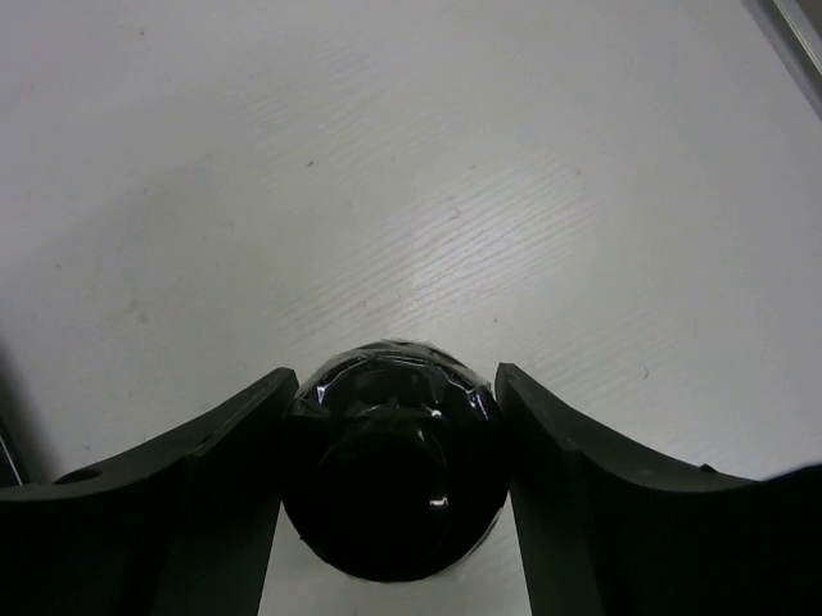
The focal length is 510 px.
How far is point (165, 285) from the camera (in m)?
0.232
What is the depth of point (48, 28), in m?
0.242
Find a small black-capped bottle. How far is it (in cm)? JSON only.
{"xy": [394, 449], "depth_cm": 9.6}
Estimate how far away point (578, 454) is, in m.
0.081
